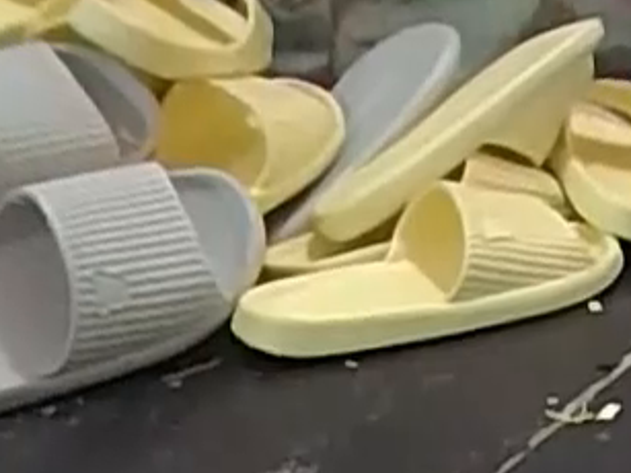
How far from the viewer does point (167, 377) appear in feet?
2.370

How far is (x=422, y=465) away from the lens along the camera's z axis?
1.866 ft

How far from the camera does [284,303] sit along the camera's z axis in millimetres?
757

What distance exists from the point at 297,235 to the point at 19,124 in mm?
200

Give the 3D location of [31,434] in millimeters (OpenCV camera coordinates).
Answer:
(-153, 107, 699)

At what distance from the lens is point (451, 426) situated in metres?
0.598

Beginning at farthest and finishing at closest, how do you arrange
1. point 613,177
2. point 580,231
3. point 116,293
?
point 613,177, point 580,231, point 116,293

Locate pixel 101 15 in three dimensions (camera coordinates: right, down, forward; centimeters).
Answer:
(-13.9, -14.4, 85.3)

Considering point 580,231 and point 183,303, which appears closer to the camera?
point 183,303

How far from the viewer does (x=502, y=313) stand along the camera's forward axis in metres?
0.744

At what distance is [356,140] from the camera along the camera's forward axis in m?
0.977

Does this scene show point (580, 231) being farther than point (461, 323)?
Yes

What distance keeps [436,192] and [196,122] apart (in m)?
0.177

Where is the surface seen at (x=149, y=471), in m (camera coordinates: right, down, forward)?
(-0.079, 0.112, 0.612)

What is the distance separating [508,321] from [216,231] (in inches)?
7.11

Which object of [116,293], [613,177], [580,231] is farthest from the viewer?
[613,177]

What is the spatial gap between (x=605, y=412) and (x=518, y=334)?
0.430 feet

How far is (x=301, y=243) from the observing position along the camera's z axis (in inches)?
34.89

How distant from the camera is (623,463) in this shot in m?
0.573

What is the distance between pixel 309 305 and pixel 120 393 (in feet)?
0.399

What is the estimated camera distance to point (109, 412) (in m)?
0.709

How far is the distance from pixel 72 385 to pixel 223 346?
3.41 inches
